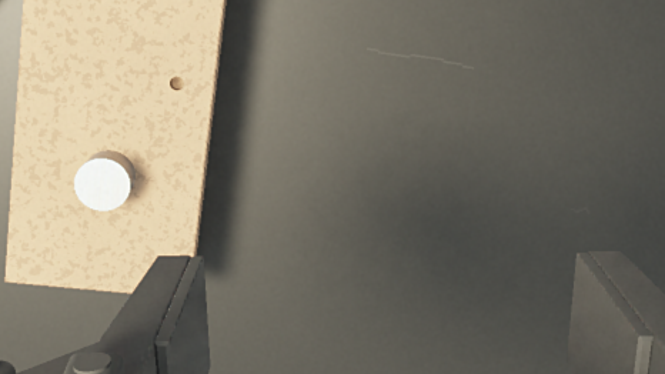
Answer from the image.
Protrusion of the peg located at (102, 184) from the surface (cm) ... 1.3
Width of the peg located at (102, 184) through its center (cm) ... 1.7
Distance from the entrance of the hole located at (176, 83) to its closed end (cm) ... 0.5
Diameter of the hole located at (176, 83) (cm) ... 0.5
